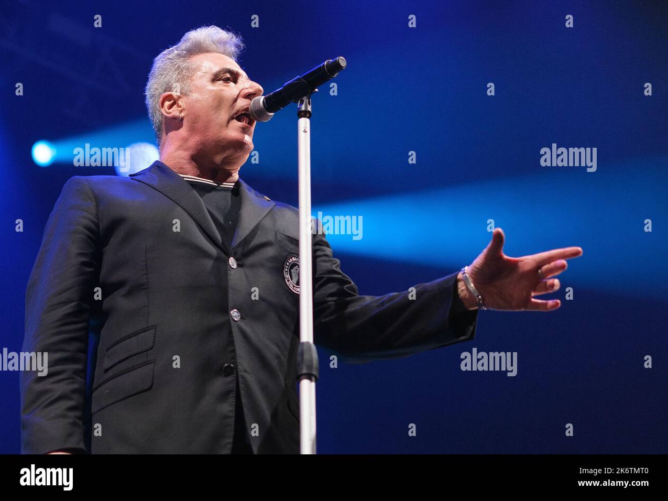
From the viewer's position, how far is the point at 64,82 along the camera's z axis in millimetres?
2694

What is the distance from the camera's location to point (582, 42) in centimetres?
292

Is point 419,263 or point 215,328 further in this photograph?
point 419,263

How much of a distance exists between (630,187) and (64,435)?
2.15 metres

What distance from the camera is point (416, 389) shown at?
2701mm

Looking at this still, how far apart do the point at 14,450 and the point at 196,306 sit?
1082 millimetres

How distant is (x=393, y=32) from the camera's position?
2.90 metres

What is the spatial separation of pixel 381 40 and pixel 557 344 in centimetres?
133

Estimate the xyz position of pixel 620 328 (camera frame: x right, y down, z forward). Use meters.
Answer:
(1.06, 0.29, 2.74)

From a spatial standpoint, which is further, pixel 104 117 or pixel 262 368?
pixel 104 117

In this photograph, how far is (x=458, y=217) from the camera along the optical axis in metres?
2.74

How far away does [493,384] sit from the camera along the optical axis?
2.71m

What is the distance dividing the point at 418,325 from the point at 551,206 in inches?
40.3

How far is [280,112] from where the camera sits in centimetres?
285

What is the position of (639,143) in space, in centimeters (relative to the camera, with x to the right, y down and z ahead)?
(117, -41, 285)

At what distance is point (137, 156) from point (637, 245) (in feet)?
6.21

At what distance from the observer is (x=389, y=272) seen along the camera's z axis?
2.77 m

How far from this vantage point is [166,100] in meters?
2.44

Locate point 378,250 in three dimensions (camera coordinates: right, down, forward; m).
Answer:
(0.16, 0.00, 2.77)

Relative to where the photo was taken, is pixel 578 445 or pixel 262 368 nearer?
pixel 262 368
